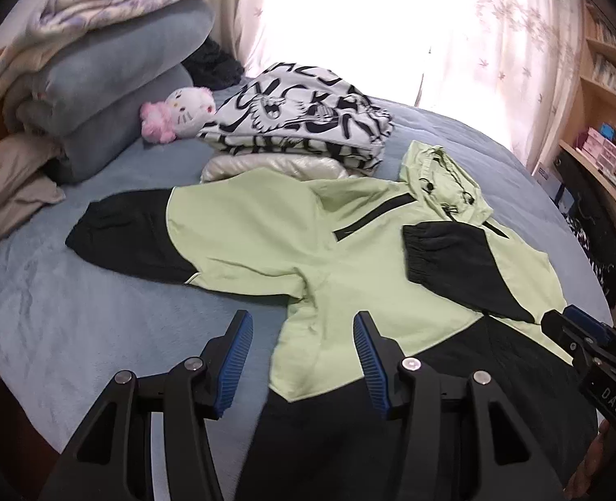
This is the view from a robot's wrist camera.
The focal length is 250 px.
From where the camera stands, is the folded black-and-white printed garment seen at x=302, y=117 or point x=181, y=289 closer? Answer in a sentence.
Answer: In this photo, of the folded black-and-white printed garment seen at x=302, y=117 and point x=181, y=289, the one closer to the camera is point x=181, y=289.
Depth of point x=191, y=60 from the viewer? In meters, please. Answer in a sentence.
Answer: Along the camera's viewing axis, point x=191, y=60 is 0.897 m out.
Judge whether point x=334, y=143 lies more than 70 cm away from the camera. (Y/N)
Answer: N
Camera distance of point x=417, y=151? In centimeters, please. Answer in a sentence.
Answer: In this image, the depth of point x=417, y=151 is roughly 60.5 cm.
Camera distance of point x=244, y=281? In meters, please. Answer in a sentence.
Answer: The z-distance from the camera to point x=244, y=281 is 0.286 m.
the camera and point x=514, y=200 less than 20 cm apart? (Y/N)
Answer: N
